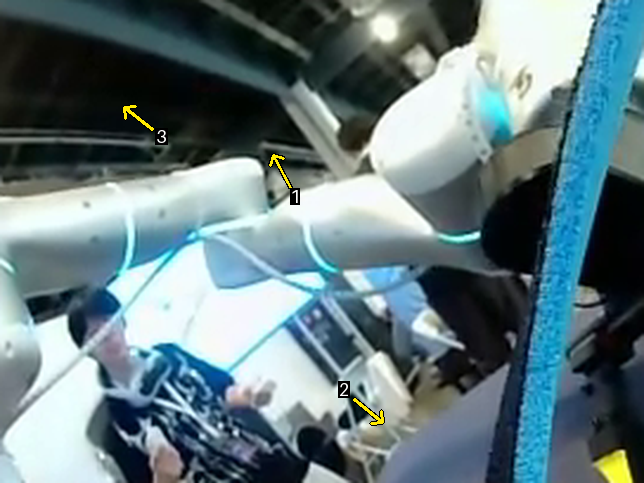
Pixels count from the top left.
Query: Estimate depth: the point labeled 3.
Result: 5.34 metres
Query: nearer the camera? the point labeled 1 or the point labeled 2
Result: the point labeled 2
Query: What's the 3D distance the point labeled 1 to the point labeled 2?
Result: 4.90 metres
